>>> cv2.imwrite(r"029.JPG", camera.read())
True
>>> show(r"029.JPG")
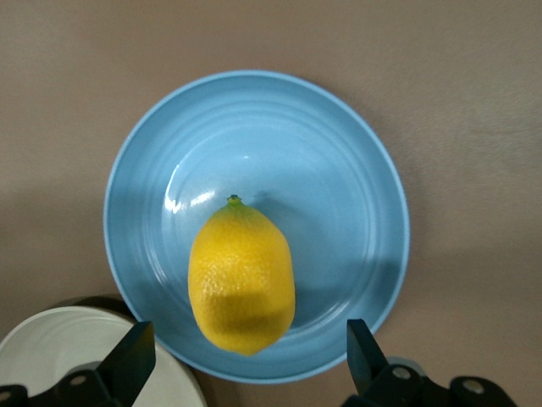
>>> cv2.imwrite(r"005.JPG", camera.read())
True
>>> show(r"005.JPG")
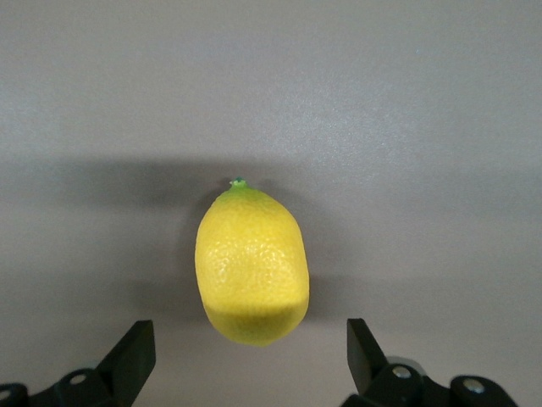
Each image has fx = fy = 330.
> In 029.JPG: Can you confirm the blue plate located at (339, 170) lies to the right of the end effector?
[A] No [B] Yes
B
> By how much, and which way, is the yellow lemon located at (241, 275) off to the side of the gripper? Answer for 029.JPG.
Left: 0.2 in.
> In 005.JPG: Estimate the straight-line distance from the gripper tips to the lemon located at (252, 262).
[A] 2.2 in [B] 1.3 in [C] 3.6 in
B
